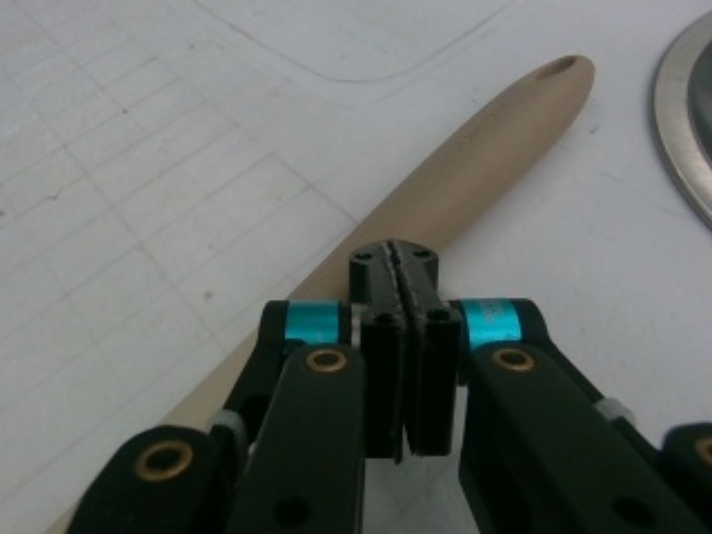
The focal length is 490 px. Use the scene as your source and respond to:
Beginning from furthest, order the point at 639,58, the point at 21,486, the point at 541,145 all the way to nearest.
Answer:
the point at 639,58, the point at 541,145, the point at 21,486

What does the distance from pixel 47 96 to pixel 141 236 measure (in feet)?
0.291

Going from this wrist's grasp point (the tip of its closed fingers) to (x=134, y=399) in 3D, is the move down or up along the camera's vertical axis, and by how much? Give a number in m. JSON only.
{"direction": "down", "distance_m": 0.025}

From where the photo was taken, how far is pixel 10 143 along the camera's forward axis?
0.543ft

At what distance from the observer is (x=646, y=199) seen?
0.128m

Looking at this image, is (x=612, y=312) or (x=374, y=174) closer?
(x=612, y=312)

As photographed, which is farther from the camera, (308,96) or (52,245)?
(308,96)

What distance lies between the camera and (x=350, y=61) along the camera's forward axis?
0.172 m

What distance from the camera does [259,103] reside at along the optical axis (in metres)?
0.164

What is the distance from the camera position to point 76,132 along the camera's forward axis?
16.5 cm

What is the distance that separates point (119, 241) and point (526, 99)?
0.117 metres

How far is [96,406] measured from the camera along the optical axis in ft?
0.364

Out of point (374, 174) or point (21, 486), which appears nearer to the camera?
point (21, 486)

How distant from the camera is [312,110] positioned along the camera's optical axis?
0.523ft

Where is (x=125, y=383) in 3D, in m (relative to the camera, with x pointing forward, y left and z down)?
(0.113, 0.055, 0.028)

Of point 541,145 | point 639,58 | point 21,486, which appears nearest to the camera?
point 21,486

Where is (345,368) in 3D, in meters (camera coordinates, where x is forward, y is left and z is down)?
(0.063, 0.001, 0.013)

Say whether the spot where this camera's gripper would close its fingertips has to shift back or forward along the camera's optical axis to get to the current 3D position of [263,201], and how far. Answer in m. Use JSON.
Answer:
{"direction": "forward", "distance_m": 0.027}

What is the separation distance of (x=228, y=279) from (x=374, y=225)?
4.6 cm

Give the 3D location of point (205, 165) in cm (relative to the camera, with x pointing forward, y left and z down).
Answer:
(15.0, 4.7, -3.2)

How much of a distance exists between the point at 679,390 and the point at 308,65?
0.147 metres

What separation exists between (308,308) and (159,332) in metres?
0.060

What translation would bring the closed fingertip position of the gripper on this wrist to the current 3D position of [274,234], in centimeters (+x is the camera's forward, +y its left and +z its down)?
(2.0, 2.7, -1.5)

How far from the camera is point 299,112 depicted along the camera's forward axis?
6.27 inches

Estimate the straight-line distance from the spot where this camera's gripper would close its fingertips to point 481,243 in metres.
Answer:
0.033

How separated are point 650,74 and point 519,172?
0.069 metres

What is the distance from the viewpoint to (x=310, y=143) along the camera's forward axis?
151 mm
